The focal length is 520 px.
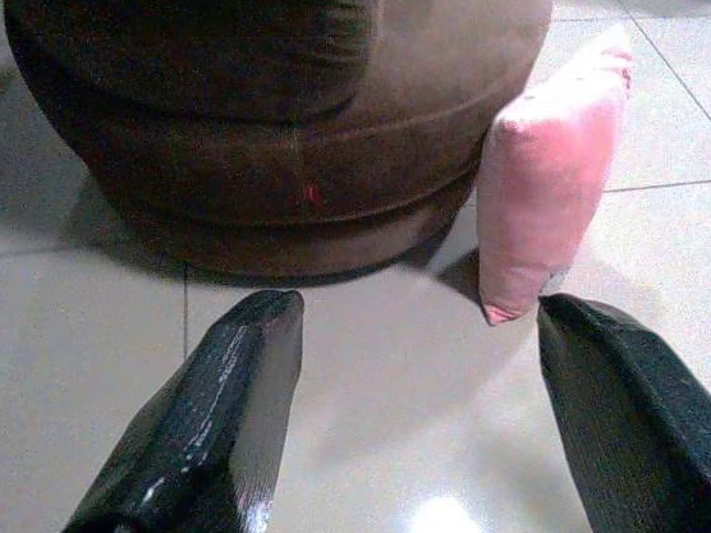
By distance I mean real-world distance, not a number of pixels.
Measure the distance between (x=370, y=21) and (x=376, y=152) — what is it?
0.157 m

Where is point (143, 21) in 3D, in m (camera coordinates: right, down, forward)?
(-0.190, -0.220, 0.474)

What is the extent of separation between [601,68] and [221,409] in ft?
2.345

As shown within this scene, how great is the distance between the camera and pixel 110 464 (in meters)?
0.062

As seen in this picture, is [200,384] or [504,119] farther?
[504,119]

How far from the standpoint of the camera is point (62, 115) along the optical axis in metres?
0.640

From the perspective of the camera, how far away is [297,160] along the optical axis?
1.927 ft

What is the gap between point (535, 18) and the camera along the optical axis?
0.657 metres

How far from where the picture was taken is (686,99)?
116.2 centimetres

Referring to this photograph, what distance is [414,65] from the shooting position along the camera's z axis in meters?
0.568

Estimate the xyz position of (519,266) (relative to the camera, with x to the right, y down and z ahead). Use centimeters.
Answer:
(23.8, 0.0, 74.7)

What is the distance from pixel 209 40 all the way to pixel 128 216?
409 mm

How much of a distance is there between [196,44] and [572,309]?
484 mm

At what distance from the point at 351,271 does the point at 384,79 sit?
1.188 ft

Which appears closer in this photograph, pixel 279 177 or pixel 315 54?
pixel 315 54

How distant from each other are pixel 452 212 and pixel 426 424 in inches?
12.52

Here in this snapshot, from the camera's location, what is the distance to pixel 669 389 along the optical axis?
0.064 meters

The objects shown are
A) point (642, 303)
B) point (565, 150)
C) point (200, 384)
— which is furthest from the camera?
point (642, 303)

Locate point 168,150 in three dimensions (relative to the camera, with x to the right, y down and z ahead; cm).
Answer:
(-21.0, -13.1, 59.6)

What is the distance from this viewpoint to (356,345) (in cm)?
78.3

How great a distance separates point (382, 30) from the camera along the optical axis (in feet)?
1.911

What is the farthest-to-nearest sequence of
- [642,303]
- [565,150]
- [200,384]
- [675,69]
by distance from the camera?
[675,69] > [642,303] > [565,150] > [200,384]
